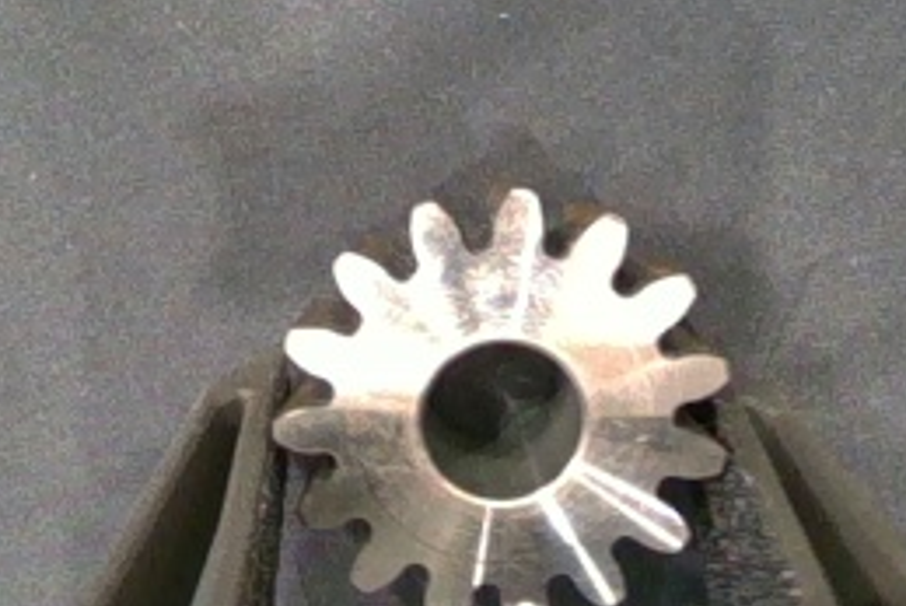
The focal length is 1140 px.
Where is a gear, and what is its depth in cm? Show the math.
Pixel: (501, 436)
Edge pixels: (429, 205), (564, 577)
Apparent size = sqrt((564 - 429)^2 + (577 - 205)^2) = 396 px
Actual size ≈ 3.7 cm
Distance = focal length * actual size / apparent size = 1140 * 3.7 / 396 = 10.7 cm
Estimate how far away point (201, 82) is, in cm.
12.2
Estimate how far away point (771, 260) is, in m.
0.125
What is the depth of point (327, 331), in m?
0.105
